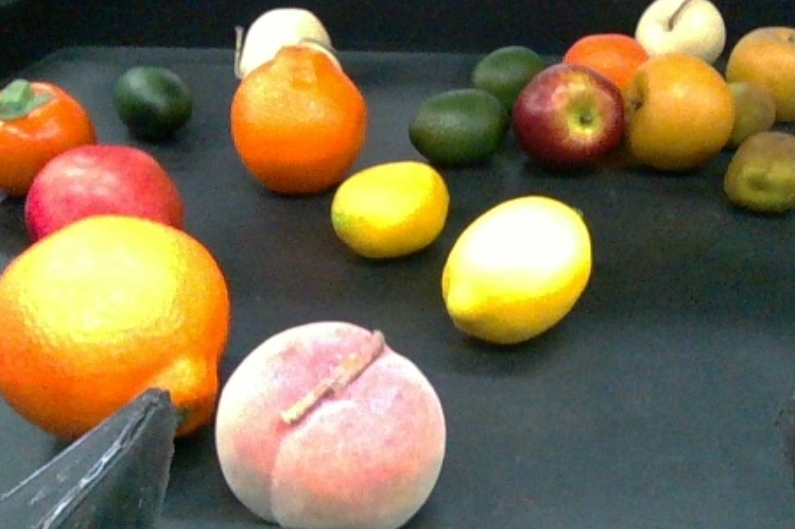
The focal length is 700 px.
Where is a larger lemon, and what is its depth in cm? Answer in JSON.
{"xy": [517, 268], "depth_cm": 34.9}
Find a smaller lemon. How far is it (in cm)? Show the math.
Location: (390, 208)
Endpoints: (332, 225), (448, 196)
Apparent size = √((448 - 332)² + (225 - 196)²) = 120 px
Physical size ≈ 7.7 cm
Distance from the camera = focal length × physical size / apparent size = 700 × 7.7 / 120 = 44.9 cm
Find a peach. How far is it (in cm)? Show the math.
Location: (330, 427)
Endpoints: (217, 419), (444, 434)
Apparent size = √((444 - 217)² + (434 - 419)²) = 227 px
Physical size ≈ 8.2 cm
Distance from the camera = focal length × physical size / apparent size = 700 × 8.2 / 227 = 25.3 cm
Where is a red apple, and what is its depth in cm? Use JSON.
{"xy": [568, 115], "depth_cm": 53.0}
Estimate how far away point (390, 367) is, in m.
0.259
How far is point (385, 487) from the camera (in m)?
0.233
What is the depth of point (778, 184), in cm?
48.6
